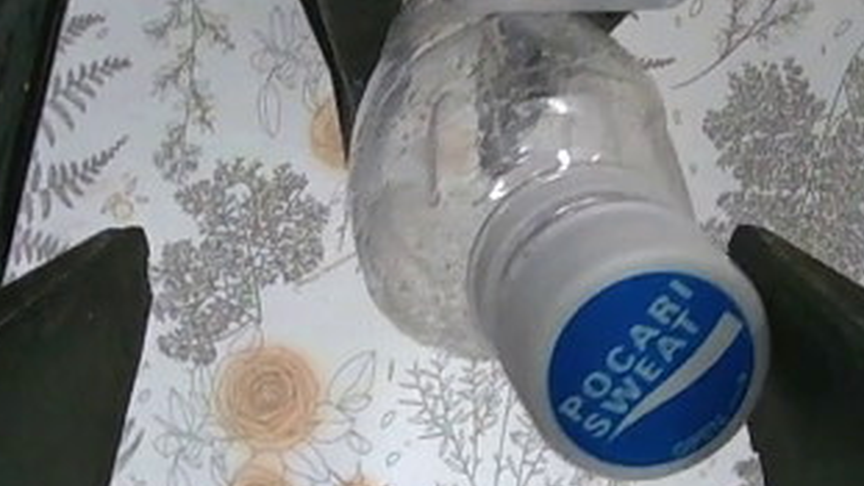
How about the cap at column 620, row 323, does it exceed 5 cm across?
Nope

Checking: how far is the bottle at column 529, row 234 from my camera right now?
Approximately 13.6 cm

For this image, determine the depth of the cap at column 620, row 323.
Approximately 12.1 cm

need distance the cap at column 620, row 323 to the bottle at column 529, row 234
Approximately 1.9 cm

